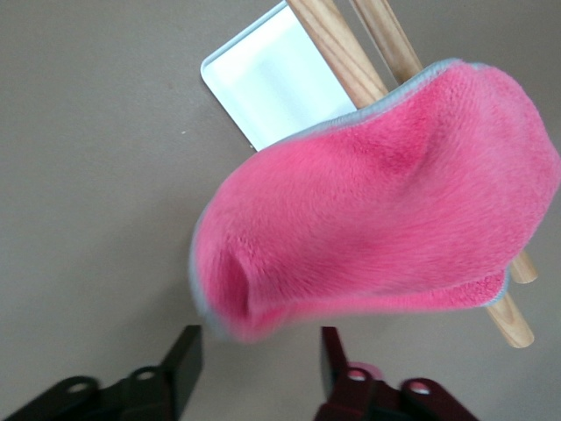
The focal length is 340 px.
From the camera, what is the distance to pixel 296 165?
140mm

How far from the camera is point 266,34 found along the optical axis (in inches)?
9.71

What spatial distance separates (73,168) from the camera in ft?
0.77

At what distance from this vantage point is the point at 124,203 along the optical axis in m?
0.25

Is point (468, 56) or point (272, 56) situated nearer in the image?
point (272, 56)

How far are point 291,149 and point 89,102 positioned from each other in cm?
17.0

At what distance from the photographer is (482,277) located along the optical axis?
0.14 metres

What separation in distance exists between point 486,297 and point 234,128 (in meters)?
0.19

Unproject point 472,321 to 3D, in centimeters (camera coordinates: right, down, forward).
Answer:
(18.7, 10.5, 33.2)

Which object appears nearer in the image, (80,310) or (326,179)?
(326,179)

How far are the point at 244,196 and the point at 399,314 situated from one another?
233 millimetres

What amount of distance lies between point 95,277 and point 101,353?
6.1cm

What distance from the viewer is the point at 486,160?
0.13 metres

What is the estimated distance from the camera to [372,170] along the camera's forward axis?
0.452ft

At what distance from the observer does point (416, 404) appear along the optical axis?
3.85 inches

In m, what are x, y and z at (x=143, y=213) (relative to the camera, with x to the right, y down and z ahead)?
(-0.104, -0.001, 0.251)

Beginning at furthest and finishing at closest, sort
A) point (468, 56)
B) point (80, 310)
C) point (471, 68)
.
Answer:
1. point (468, 56)
2. point (80, 310)
3. point (471, 68)

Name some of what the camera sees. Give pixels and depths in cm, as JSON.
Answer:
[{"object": "white-based rack", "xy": [263, 74], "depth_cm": 25.1}]
